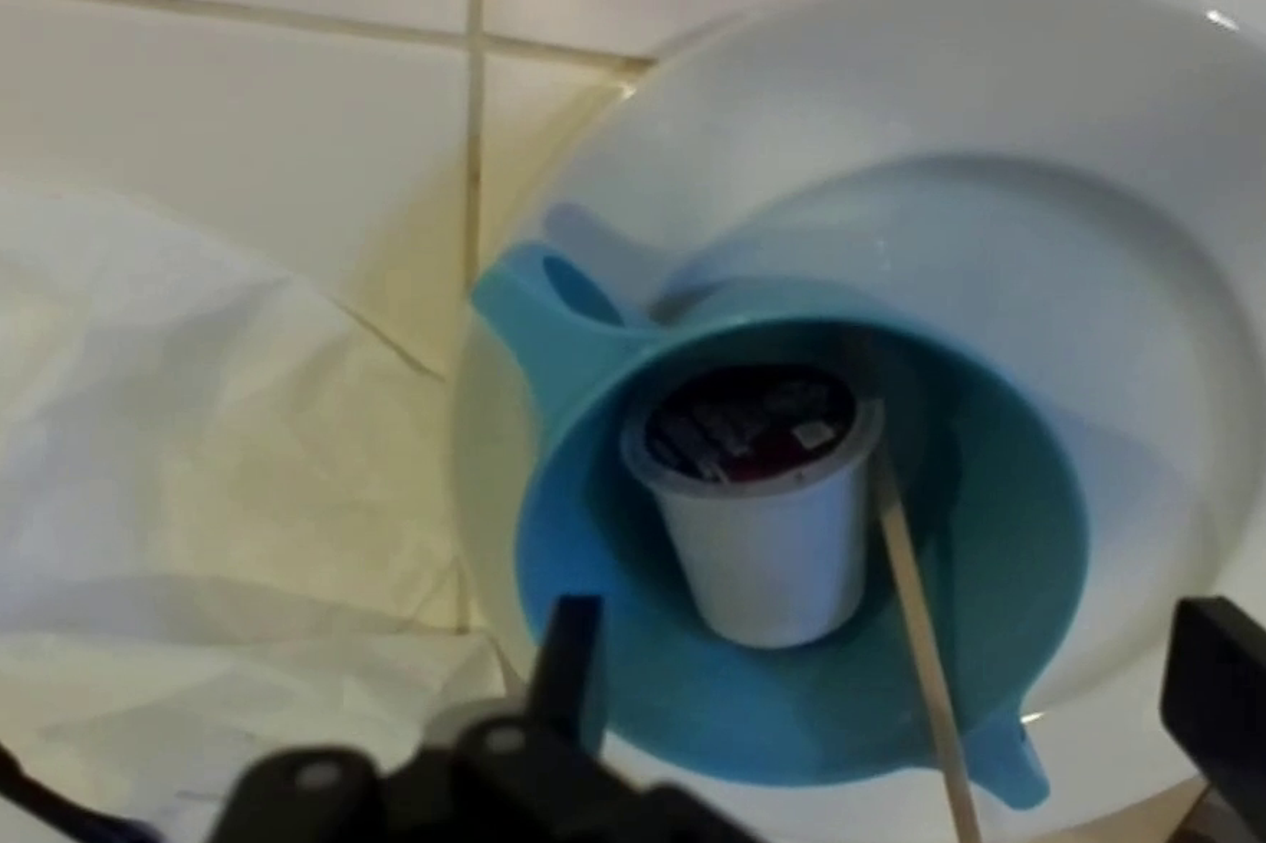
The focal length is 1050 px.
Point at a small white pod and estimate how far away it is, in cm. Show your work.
Position in the image: (775, 557)
Endpoints: (720, 368), (845, 623)
Apparent span = √((845 - 720)² + (623 - 368)²) = 284 px
Actual span ≈ 5.7 cm
Distance = focal length · actual span / apparent span = 1050 · 5.7 / 284 = 21.1 cm
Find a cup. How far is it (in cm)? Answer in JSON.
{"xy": [746, 715], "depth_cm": 20.9}
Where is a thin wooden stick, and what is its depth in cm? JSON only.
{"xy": [918, 644], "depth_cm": 19.7}
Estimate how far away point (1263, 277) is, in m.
0.205
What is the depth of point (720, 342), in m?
0.207
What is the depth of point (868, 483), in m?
0.199
